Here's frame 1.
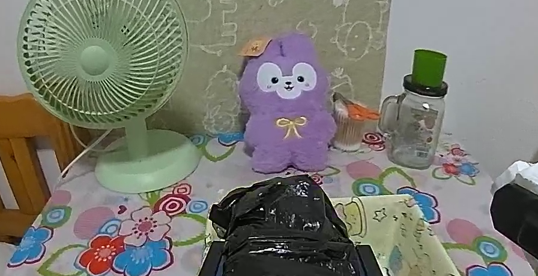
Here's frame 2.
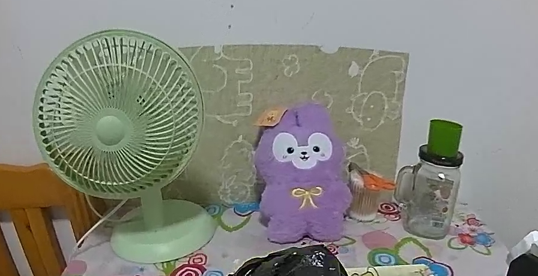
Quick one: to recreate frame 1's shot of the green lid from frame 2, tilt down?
yes
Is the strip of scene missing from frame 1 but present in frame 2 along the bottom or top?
top
